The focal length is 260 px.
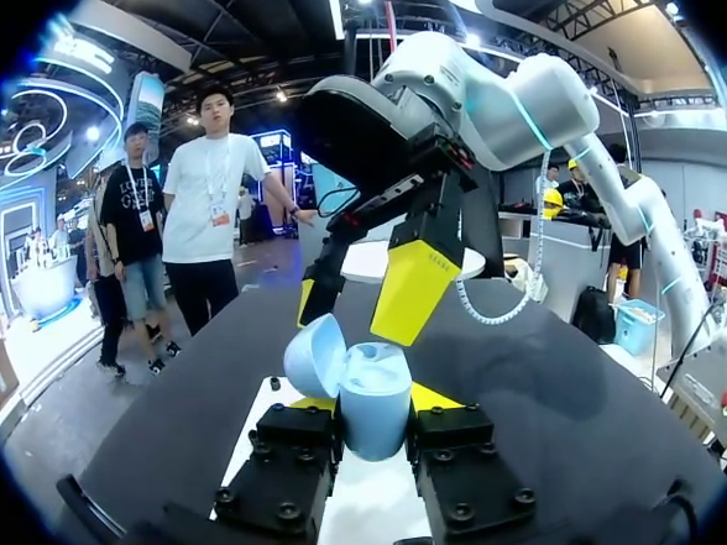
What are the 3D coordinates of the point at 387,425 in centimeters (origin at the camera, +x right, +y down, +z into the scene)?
(0.8, 5.4, 8.0)

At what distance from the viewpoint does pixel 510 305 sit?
0.455m

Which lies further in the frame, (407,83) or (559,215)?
(559,215)

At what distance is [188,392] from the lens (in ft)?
0.786

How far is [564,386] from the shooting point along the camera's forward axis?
218mm

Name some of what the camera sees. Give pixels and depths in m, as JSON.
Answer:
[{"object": "pale-blue earbud case", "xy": [359, 381], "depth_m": 0.085}]

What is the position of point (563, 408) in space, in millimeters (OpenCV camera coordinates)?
(210, 141, 185)

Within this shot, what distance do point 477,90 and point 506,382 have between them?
1.092 feet

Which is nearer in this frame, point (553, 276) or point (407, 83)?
point (407, 83)

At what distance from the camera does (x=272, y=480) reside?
4.9 centimetres

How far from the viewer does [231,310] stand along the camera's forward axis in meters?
0.485

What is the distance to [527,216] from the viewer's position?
217.3 centimetres

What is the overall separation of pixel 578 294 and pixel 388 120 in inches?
81.73

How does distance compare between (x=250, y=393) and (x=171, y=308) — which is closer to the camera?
(x=250, y=393)

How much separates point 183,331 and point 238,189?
57.81 inches

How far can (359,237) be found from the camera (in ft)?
0.701

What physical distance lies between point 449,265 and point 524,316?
0.413 metres

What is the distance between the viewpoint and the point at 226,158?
937 millimetres
